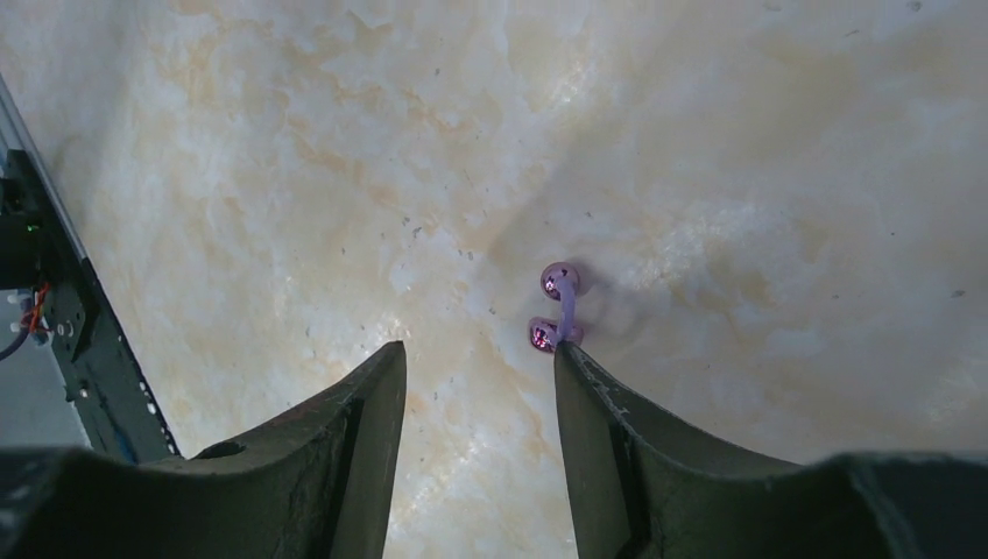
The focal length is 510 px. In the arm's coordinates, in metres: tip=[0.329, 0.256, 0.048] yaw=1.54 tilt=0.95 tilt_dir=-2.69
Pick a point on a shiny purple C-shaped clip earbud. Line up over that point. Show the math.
Shiny purple C-shaped clip earbud: at (560, 278)
Going straight down, the gripper lands at: (533, 336)
Error right in the picture ≈ 0.011 m
Error up in the picture ≈ 0.021 m
Picture right, in the arm's axes = (cos(yaw), sin(yaw)) = (cos(1.54), sin(1.54)) = (0.031, 1.000)
Picture up, in the arm's axes = (-sin(yaw), cos(yaw)) = (-1.000, 0.031)
Move = error right × picture right + error up × picture up = 0.011 × (0.031, 1.000) + 0.021 × (-1.000, 0.031) = (-0.021, 0.012) m
Target = tip + move = (0.329, 0.256) + (-0.021, 0.012) = (0.308, 0.268) m
Distance to move = √((-0.021)² + 0.012²) = 0.024 m
Lined up to begin with (within 0.02 m)? 0.024 ≥ 0.02, so no
